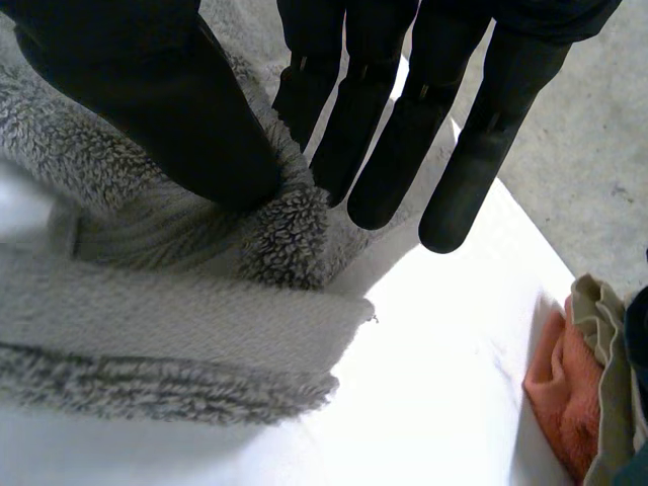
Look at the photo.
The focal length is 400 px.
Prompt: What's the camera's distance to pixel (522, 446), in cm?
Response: 22.5 cm

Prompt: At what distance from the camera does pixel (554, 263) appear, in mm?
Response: 525 mm

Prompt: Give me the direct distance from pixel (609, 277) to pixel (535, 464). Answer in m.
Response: 0.436 m

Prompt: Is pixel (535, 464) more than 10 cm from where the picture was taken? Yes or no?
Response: yes

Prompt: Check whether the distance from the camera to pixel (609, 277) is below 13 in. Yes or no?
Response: no

